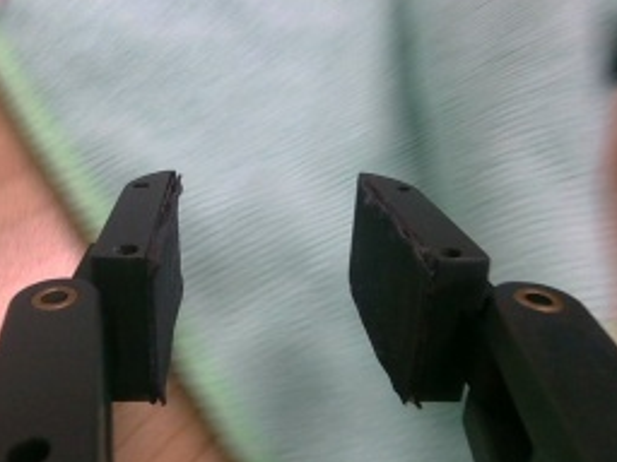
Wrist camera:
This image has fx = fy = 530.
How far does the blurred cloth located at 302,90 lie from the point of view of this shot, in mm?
173 mm
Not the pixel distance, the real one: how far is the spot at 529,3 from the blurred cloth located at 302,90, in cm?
7.9 cm
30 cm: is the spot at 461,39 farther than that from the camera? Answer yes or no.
no
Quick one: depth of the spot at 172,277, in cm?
8.6 cm
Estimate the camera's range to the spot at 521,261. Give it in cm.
13.9 cm
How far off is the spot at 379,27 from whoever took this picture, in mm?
196 mm
